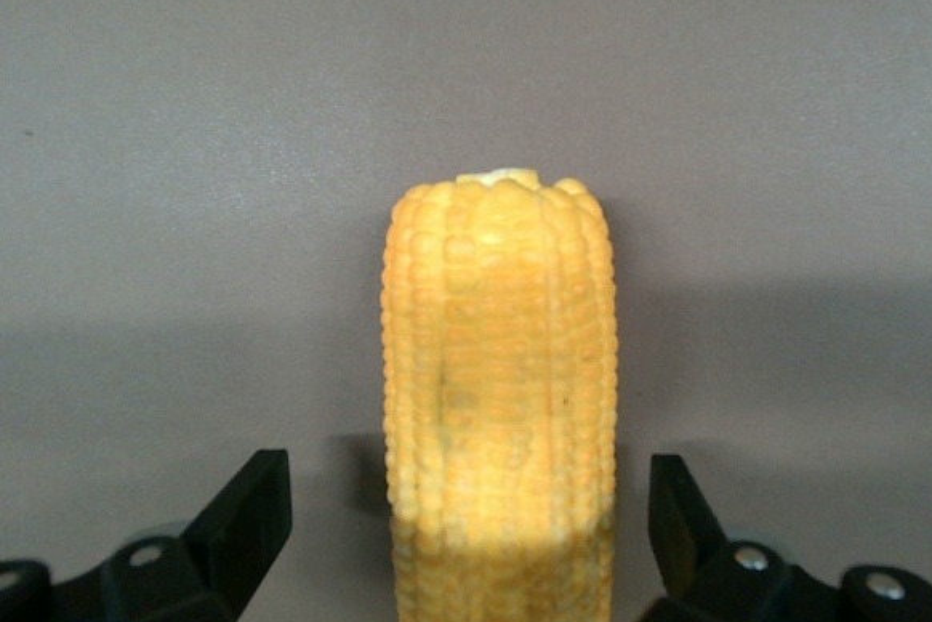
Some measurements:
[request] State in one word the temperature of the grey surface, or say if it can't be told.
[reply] Unknown
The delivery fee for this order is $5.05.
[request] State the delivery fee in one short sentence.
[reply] The delivery fee is $5.05.
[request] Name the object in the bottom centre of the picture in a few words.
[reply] an ear of corn
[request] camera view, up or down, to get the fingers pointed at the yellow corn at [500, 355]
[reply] up
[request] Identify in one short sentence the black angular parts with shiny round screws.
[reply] They are the jaws of a gripper.
